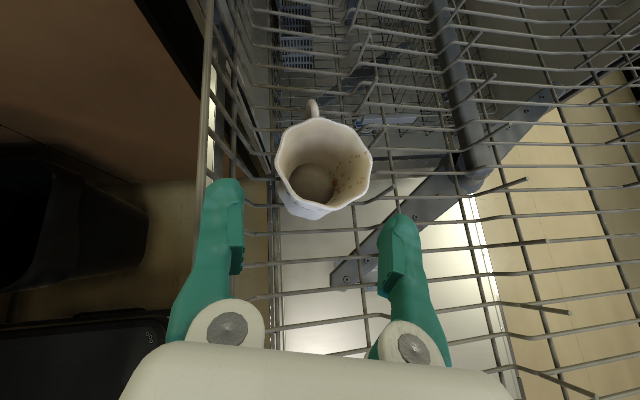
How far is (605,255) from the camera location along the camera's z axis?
805 millimetres

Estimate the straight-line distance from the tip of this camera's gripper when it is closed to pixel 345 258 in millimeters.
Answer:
105

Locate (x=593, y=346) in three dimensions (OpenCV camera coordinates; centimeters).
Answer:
(83.4, 44.6, 72.9)

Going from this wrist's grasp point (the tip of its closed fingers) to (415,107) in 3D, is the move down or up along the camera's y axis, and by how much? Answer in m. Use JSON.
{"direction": "up", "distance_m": 0.106}

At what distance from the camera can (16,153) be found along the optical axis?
53.9cm

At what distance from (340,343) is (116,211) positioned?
643 millimetres

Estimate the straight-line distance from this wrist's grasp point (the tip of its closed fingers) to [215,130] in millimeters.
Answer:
93

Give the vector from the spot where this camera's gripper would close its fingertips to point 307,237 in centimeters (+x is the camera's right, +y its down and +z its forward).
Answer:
(-3.0, 8.9, 48.9)

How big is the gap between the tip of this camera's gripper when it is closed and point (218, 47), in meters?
0.15

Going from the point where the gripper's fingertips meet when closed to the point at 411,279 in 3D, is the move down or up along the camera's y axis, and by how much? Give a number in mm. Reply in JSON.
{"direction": "down", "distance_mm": 23}

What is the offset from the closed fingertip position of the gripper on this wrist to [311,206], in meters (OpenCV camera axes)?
(-0.003, -0.003, 0.039)

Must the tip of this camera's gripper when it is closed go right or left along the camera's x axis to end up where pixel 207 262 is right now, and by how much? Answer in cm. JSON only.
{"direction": "left", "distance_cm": 3.3}

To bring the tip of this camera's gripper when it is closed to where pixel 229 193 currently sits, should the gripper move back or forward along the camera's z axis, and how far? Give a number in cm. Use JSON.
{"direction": "back", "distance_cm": 2.3}

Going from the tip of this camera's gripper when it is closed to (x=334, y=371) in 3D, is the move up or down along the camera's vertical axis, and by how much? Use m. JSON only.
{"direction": "down", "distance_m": 0.024}

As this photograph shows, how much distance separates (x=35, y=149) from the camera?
52.9 cm

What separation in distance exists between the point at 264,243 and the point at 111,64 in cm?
54.6

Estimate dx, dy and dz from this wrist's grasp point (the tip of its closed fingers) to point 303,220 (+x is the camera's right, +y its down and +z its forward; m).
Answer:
(-0.041, 0.046, 0.500)

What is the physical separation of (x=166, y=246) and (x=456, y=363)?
33.28 inches

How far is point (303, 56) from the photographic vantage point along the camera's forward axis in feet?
2.04

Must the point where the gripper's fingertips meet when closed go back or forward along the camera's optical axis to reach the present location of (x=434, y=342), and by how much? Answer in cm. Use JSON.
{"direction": "back", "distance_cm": 5.3}
